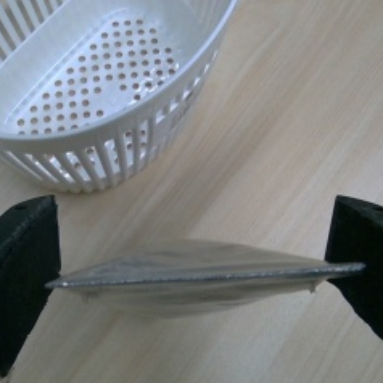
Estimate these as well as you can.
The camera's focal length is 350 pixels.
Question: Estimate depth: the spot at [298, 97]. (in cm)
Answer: 24.7

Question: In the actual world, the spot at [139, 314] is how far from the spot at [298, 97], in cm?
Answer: 17.7

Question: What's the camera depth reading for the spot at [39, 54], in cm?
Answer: 21.0

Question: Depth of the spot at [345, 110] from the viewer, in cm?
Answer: 24.9

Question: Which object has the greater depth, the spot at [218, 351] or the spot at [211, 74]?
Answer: spot at [211, 74]

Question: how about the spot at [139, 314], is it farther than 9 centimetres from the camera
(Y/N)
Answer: Y

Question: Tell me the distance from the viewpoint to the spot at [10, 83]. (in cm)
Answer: 20.3

